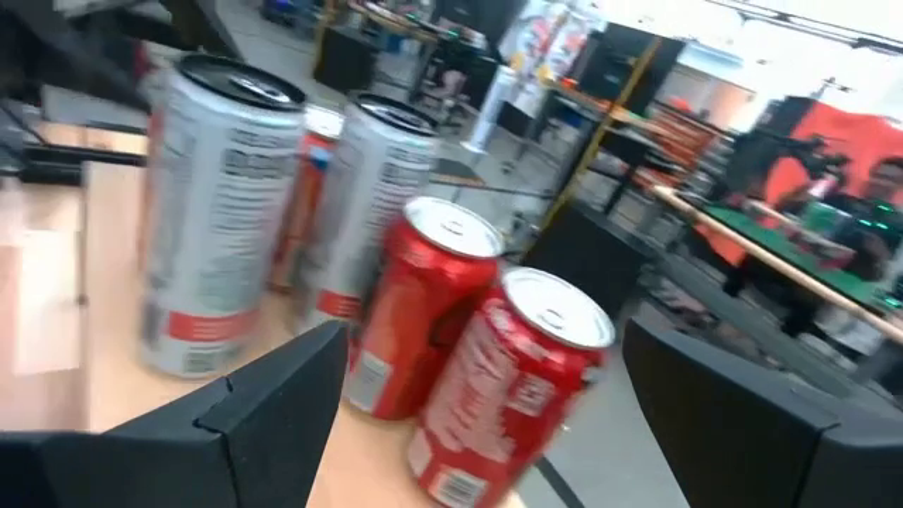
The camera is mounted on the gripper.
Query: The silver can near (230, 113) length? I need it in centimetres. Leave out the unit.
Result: 15.6
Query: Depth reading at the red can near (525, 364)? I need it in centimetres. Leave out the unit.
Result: 18.5
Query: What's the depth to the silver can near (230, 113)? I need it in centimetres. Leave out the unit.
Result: 17.8
